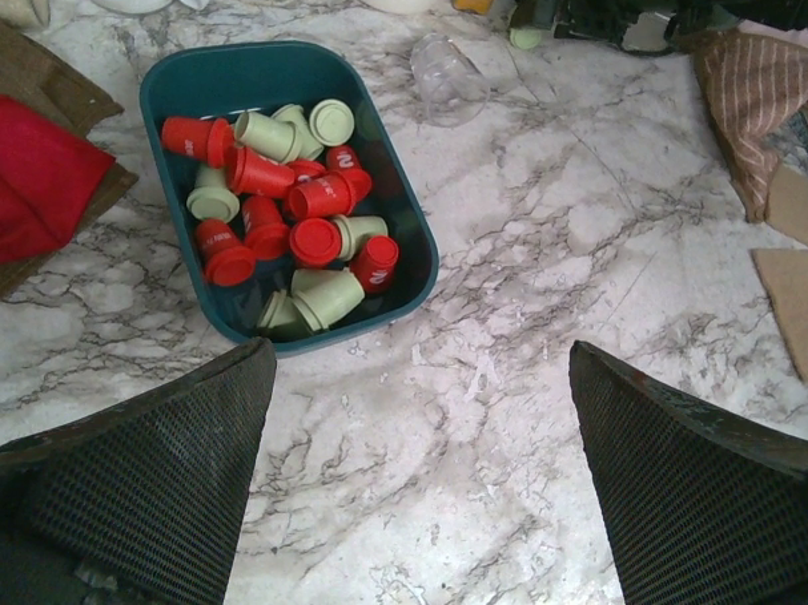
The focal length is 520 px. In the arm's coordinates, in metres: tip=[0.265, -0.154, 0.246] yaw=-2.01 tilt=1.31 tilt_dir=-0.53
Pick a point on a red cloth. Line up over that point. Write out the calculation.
Red cloth: at (51, 169)
Going straight down, the gripper lands at: (314, 451)
Gap right in the picture ≈ -0.197 m
Gap up in the picture ≈ 0.178 m
Picture right, in the arm's axes = (cos(yaw), sin(yaw)) = (cos(-2.01), sin(-2.01)) = (-0.425, -0.905)
Picture up, in the arm's axes = (-sin(yaw), cos(yaw)) = (0.905, -0.425)
Move = gap right * picture right + gap up * picture up = -0.197 * (-0.425, -0.905) + 0.178 * (0.905, -0.425) = (0.245, 0.103) m
Target = tip + move = (0.265, -0.154) + (0.245, 0.103) = (0.510, -0.051) m
Length of the move = sqrt(0.245^2 + 0.103^2) = 0.266 m
Lined up before moving (within 0.02 m)? 0.266 >= 0.02, so no
